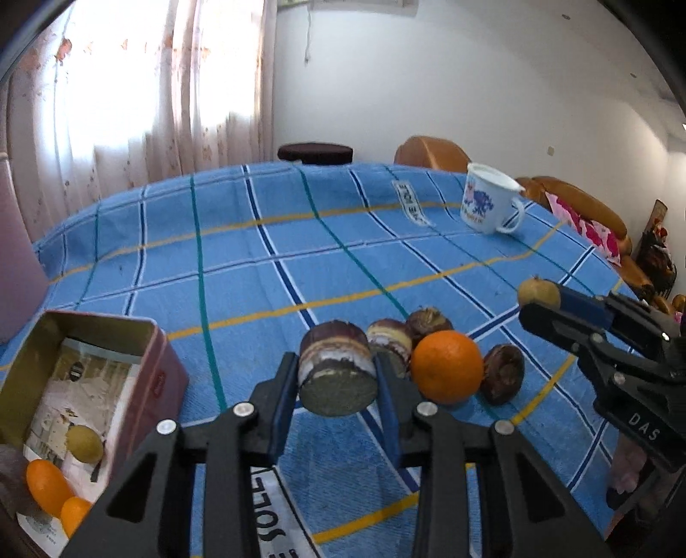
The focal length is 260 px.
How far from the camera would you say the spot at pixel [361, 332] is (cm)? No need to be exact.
Estimated at 12 centimeters.
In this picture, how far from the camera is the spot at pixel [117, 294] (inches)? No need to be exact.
The depth is 8 inches.
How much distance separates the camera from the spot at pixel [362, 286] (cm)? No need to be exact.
24 centimeters.
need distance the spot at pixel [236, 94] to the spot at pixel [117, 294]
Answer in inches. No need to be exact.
roughly 76 inches
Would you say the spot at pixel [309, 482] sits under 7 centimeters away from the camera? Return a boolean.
False
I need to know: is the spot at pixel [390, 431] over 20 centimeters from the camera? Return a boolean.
False
